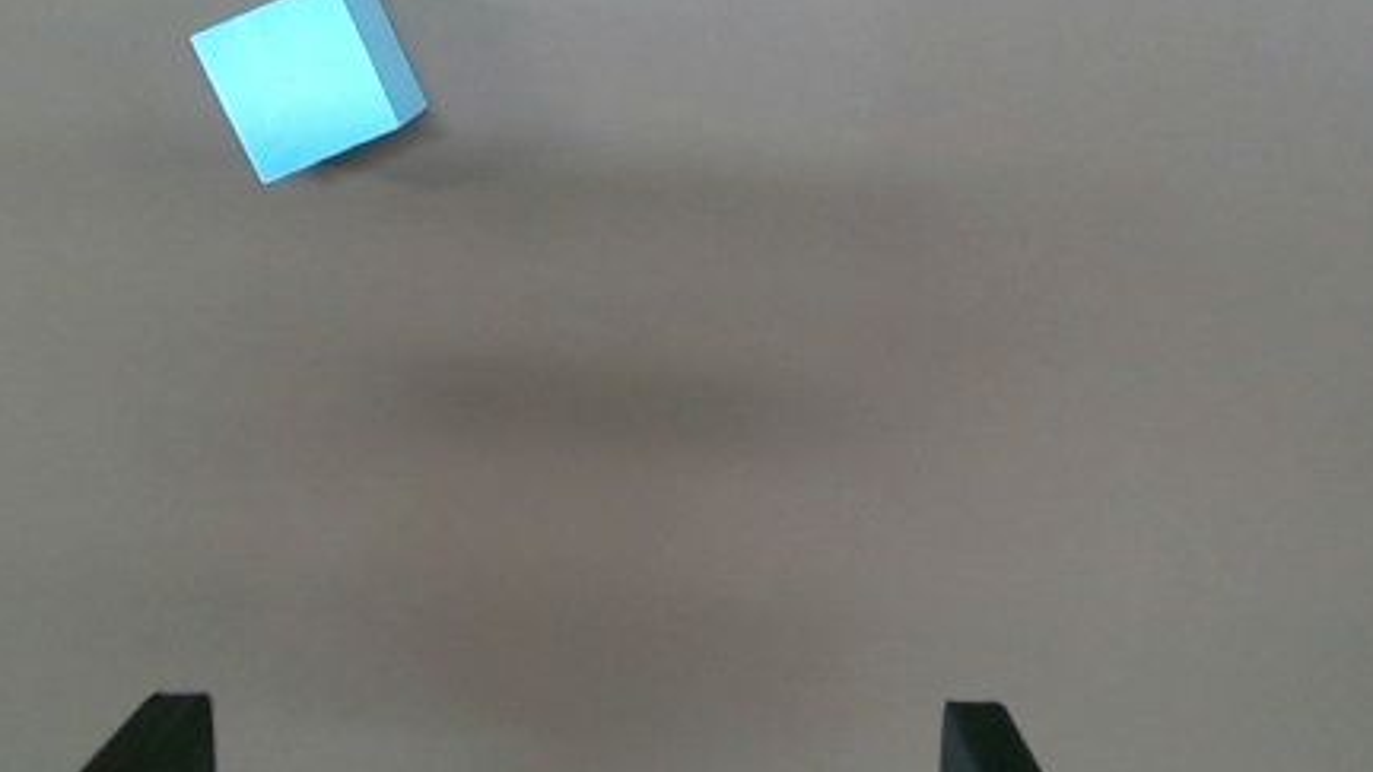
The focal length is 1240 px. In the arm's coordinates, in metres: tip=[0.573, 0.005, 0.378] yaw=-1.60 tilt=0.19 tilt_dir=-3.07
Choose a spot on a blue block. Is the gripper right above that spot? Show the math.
Blue block: pixel (309, 71)
Where the gripper would land: (620, 159)
Offset right in the image ≈ -0.115 m
Offset up in the image ≈ 0.047 m
Image right, in the arm's axes = (cos(yaw), sin(yaw)) = (cos(-1.60), sin(-1.60)) = (-0.029, -1.000)
Image up, in the arm's axes = (-sin(yaw), cos(yaw)) = (1.000, -0.029)
Move = offset right × image right + offset up × image up = -0.115 × (-0.029, -1.000) + 0.047 × (1.000, -0.029) = (0.050, 0.114) m
Target = tip + move = (0.573, 0.005) + (0.050, 0.114) = (0.623, 0.119) m
Distance to move = √(0.050² + 0.114²) = 0.124 m
Lined up (within 0.02 m)? 0.124 ≥ 0.02, so no
